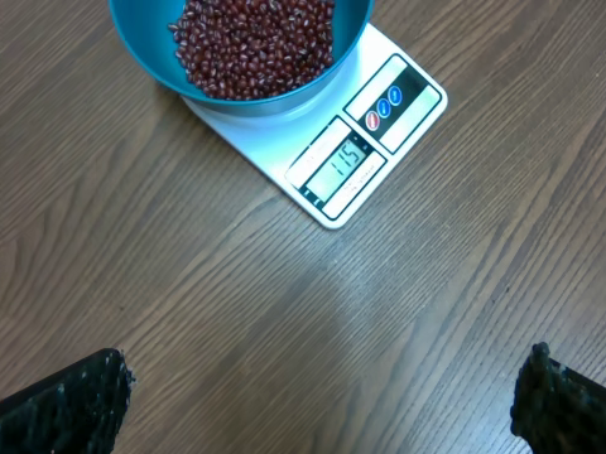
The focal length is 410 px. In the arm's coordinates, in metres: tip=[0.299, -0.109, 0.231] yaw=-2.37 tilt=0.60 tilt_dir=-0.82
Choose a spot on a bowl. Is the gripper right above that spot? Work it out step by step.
Bowl: pixel (144, 51)
Spot straight below the gripper: (323, 313)
Offset right in the image ≈ -0.117 m
Offset up in the image ≈ 0.171 m
Image right, in the arm's axes = (cos(yaw), sin(yaw)) = (cos(-2.37), sin(-2.37)) = (-0.717, -0.697)
Image up, in the arm's axes = (-sin(yaw), cos(yaw)) = (0.697, -0.717)
Move = offset right × image right + offset up × image up = -0.117 × (-0.717, -0.697) + 0.171 × (0.697, -0.717) = (0.203, -0.041) m
Goal = tip + move = (0.299, -0.109) + (0.203, -0.041) = (0.502, -0.150) m
Distance to move = √(0.203² + (-0.041)²) = 0.207 m
Lined up (within 0.02 m)? 0.207 ≥ 0.02, so no
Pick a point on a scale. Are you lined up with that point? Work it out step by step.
Scale: pixel (352, 158)
Spot straight below the gripper: (323, 313)
Offset right in the image ≈ 0.022 m
Offset up in the image ≈ 0.123 m
Image right, in the arm's axes = (cos(yaw), sin(yaw)) = (cos(-2.37), sin(-2.37)) = (-0.717, -0.697)
Image up, in the arm's axes = (-sin(yaw), cos(yaw)) = (0.697, -0.717)
Move = offset right × image right + offset up × image up = 0.022 × (-0.717, -0.697) + 0.123 × (0.697, -0.717) = (0.070, -0.104) m
Goal = tip + move = (0.299, -0.109) + (0.070, -0.104) = (0.369, -0.213) m
Distance to move = √(0.070² + (-0.104)²) = 0.125 m
Lined up (within 0.02 m)? 0.125 ≥ 0.02, so no
